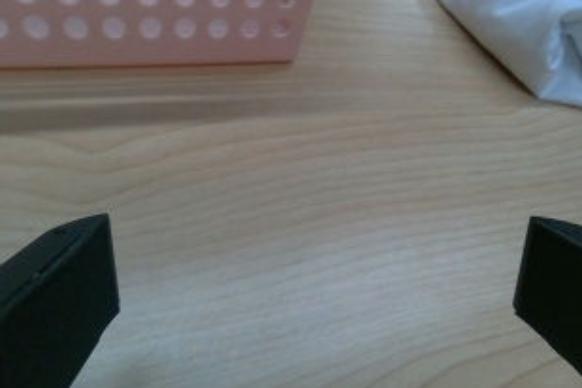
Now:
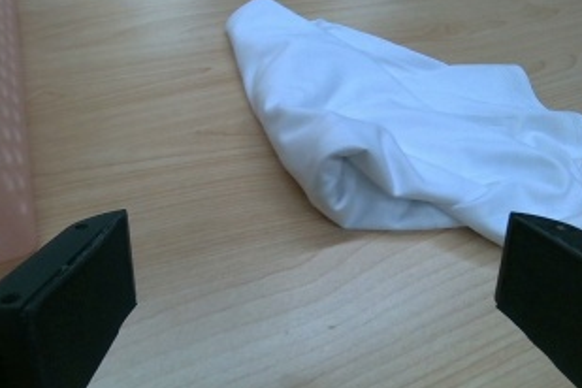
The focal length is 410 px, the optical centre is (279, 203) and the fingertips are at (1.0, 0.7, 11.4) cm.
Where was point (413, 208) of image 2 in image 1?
out of view
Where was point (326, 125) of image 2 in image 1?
out of view
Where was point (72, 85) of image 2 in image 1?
out of view
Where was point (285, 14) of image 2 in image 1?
out of view
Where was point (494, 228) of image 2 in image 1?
out of view
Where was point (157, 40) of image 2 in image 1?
out of view
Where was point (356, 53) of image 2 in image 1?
out of view
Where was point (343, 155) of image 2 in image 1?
[567, 19]
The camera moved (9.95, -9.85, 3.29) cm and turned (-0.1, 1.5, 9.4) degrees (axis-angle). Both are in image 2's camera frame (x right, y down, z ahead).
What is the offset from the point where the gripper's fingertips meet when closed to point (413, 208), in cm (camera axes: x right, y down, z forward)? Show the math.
Match in image 1: out of view, so can't triangulate
Depth ≈ 20.5 cm
Right of the camera = (x - centre x) * depth / focal length = (413 - 279) * 20.5 / 410 = 6.7 cm
Down from the camera = (y - centre y) * depth / focal length = (208 - 203) * 20.5 / 410 = 0.2 cm
From the fingertips = (right, down, depth) - fingertips = (6.7, 0.2, 20.5) - (1.0, 0.7, 11.4) = (5.7, -0.5, 9.1) cm
Would closing now pinch that exact spot? no
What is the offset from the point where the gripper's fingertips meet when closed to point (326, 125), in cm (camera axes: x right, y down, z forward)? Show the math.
Match in image 1: out of view, so can't triangulate
Depth ≈ 18.7 cm
Right of the camera = (x - centre x) * depth / focal length = (326 - 279) * 18.7 / 410 = 2.1 cm
Down from the camera = (y - centre y) * depth / focal length = (125 - 203) * 18.7 / 410 = -3.6 cm
From the fingertips = (right, down, depth) - fingertips = (2.1, -3.6, 18.7) - (1.0, 0.7, 11.4) = (1.1, -4.3, 7.3) cm
Would closing now pinch that exact spot? no
